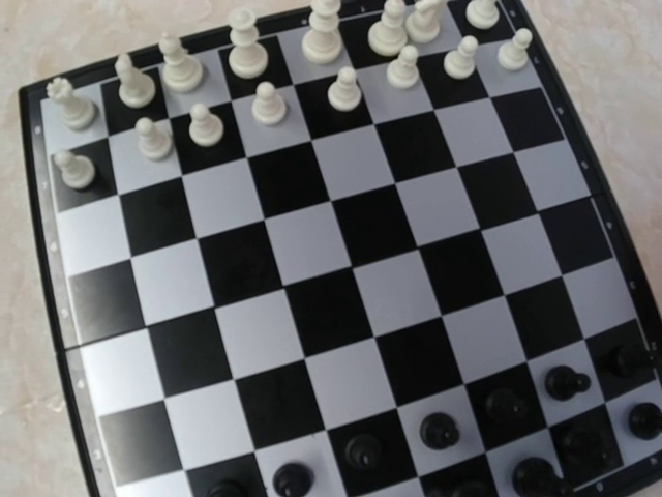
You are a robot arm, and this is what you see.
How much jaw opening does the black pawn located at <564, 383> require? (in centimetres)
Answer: 1.5 cm
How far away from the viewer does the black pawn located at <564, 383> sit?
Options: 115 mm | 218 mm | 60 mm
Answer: 218 mm
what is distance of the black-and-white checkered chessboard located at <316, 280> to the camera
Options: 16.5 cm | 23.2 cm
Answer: 23.2 cm
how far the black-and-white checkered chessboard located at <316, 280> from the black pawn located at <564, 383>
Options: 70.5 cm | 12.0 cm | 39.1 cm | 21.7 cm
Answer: 12.0 cm
